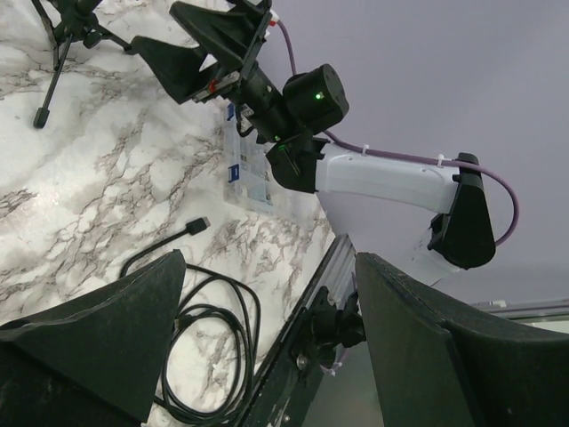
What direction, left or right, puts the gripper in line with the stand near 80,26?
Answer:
The stand near 80,26? left.
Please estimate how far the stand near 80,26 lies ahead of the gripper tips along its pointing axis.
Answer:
Around 31.4 centimetres to go.
